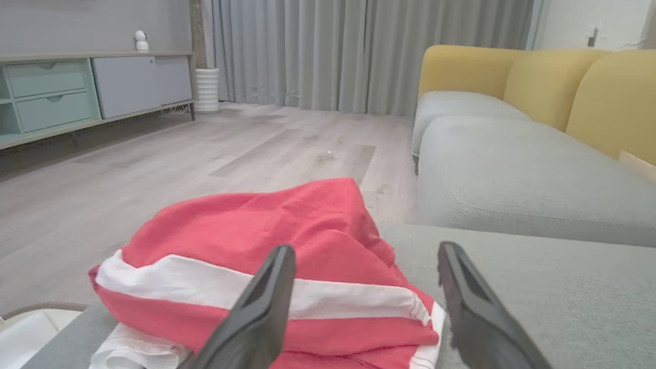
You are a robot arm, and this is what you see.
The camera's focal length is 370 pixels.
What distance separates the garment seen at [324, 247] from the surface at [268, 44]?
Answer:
Approximately 3.96 m.
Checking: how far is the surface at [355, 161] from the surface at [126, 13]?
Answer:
Approximately 2.04 m.
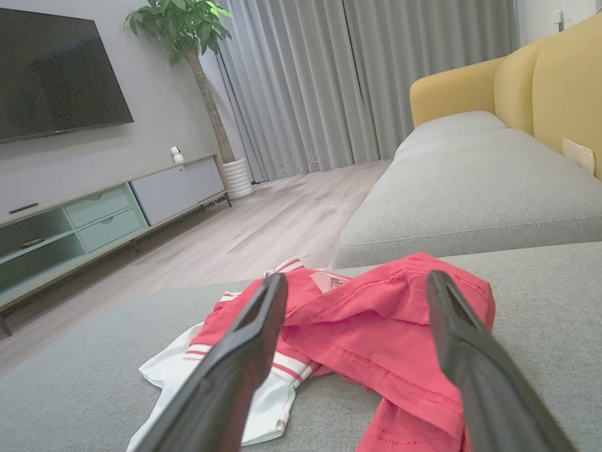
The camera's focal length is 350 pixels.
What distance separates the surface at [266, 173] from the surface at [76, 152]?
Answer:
Approximately 2.11 m.
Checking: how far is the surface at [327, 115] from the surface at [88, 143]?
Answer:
Approximately 2.24 m.
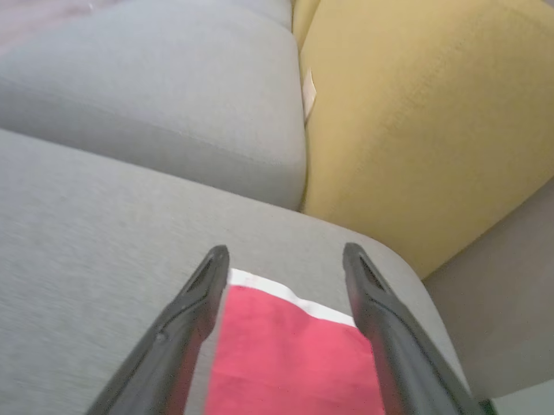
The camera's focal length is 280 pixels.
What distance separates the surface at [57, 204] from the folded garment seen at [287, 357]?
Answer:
Approximately 0.24 m.
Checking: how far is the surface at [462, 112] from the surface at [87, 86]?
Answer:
Approximately 0.55 m.
